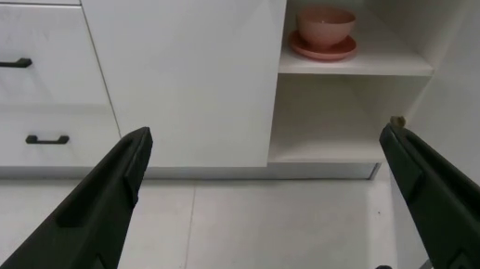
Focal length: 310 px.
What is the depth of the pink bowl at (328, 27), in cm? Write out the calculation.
Physical size ~ 12.8 cm
Edges: (297, 27), (352, 27)
Size in pixels = 352 - 297 = 55 px
Distance = focal length * physical size / size in pixels = 310 * 12.8 / 55 = 72.1 cm
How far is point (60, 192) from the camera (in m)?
0.900
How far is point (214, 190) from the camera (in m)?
0.927
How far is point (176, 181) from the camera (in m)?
0.944
